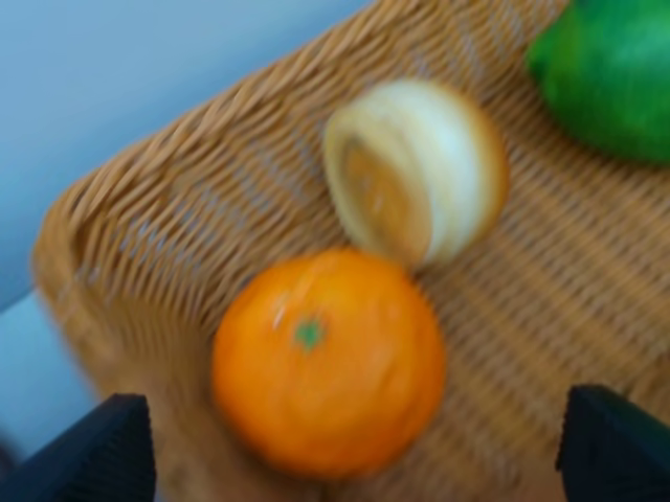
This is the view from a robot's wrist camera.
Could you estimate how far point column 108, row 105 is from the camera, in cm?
roughly 28.7 centimeters
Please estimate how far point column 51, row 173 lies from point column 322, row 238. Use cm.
roughly 13.1 centimeters
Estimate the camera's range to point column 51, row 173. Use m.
roughly 0.298 meters
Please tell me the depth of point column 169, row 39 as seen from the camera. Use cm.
roughly 28.0 centimeters
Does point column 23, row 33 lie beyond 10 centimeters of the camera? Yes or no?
yes
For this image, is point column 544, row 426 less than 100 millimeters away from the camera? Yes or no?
no
